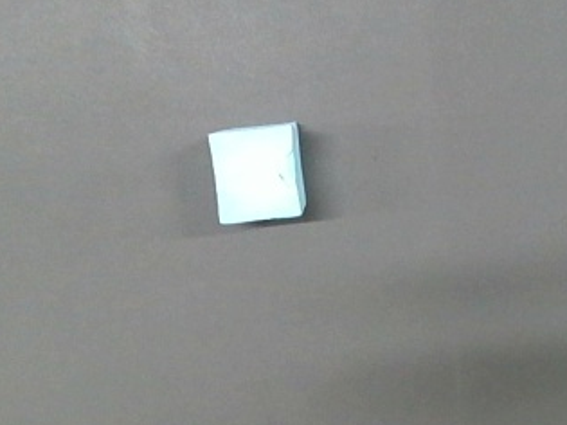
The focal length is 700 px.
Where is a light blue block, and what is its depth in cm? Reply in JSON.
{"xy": [260, 186], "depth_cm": 48.2}
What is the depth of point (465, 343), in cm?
57.0
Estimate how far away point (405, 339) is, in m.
0.569
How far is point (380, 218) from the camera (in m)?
0.546
